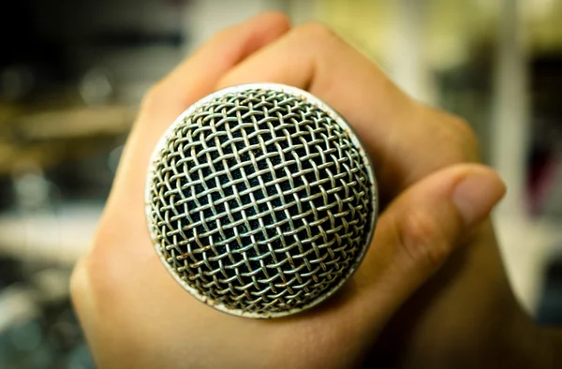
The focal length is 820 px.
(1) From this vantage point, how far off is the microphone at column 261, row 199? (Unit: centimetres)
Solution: About 17 centimetres
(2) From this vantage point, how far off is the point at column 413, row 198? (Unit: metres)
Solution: About 0.22 metres
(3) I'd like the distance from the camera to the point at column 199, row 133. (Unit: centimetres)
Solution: About 18 centimetres
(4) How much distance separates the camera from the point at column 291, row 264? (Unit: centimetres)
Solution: About 18 centimetres
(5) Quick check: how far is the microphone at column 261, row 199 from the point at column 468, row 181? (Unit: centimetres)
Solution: About 7 centimetres
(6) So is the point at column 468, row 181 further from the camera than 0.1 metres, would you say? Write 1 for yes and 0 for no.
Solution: 1
